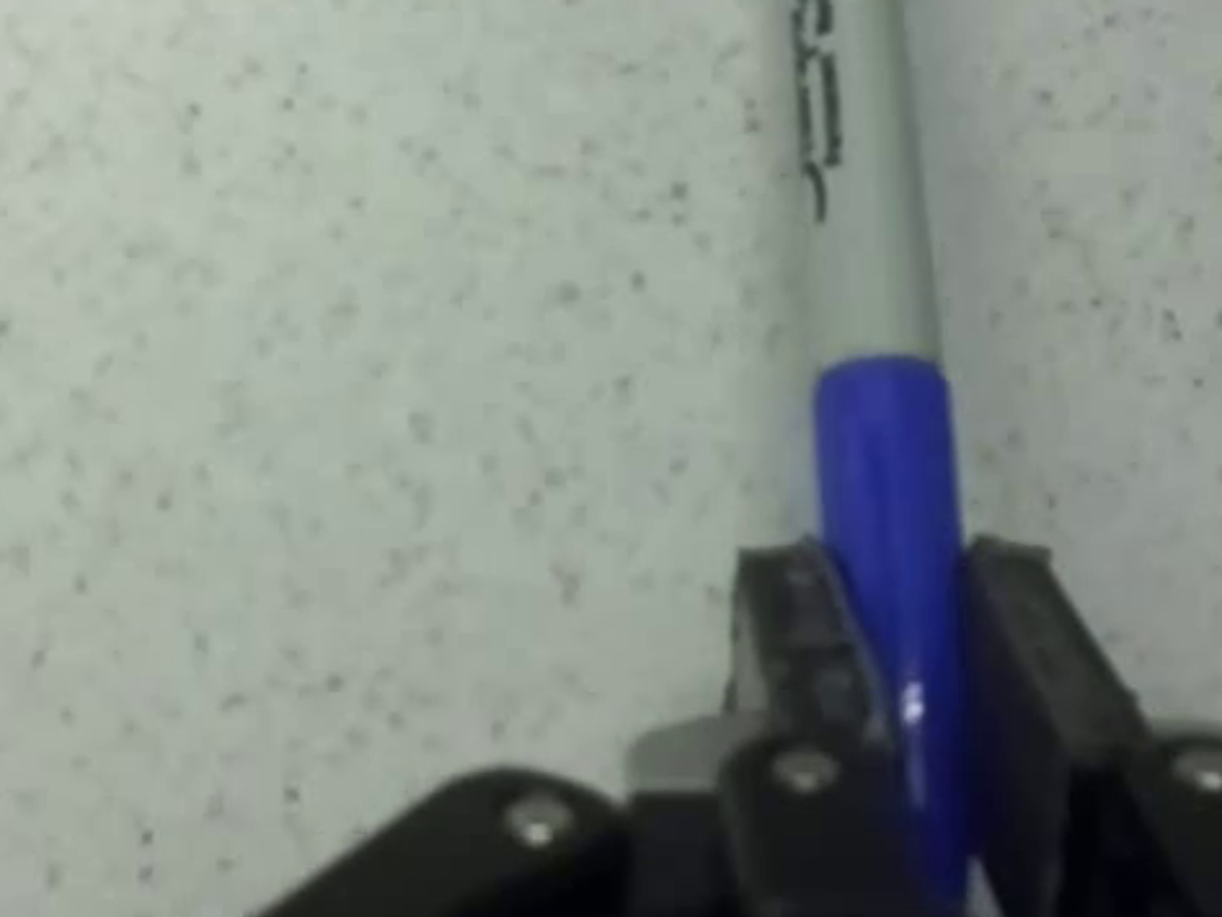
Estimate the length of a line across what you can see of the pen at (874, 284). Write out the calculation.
True size ≈ 1.2 cm
Endpoints: (806, 291), (932, 279)
Size in the image = √((932 - 806)² + (291 - 279)²) = 127 px
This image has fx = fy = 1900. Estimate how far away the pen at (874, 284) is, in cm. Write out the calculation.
Distance = focal length × true size / size in the image = 1900 × 1.2 / 127 = 18.0 cm
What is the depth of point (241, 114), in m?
0.20
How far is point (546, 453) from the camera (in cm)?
20.0
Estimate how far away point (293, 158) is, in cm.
19.9
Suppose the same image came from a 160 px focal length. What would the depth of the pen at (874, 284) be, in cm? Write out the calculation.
Distance = focal length × true size / size in the image = 160 × 1.2 / 127 = 1.5 cm
